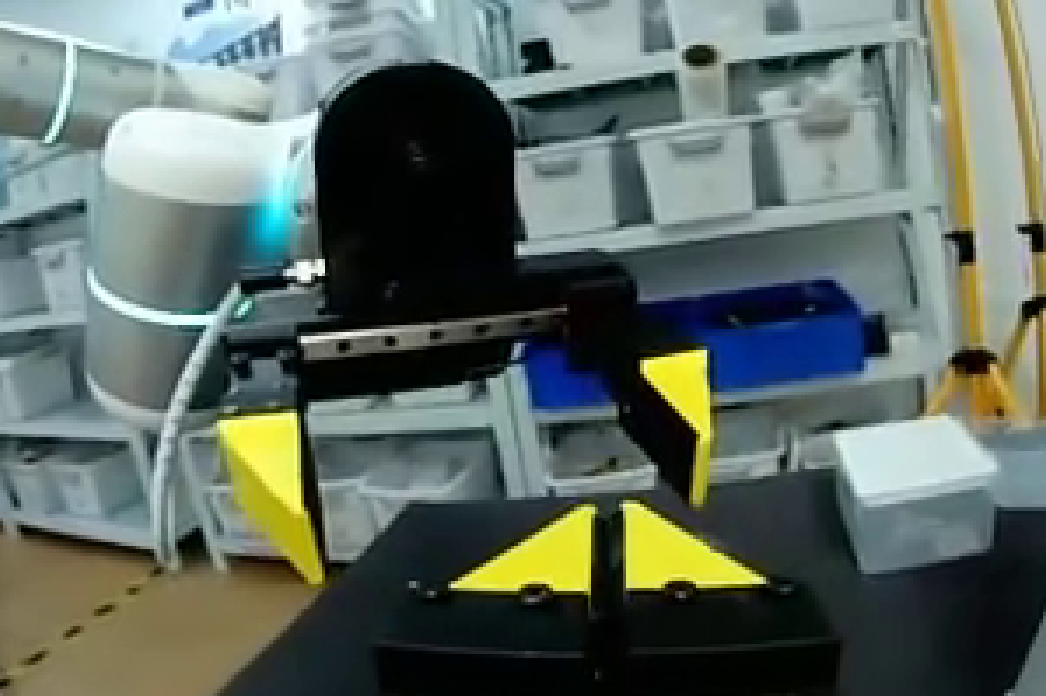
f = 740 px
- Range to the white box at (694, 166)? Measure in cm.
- Close to 171.5 centimetres.
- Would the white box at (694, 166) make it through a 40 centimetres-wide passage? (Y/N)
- Y
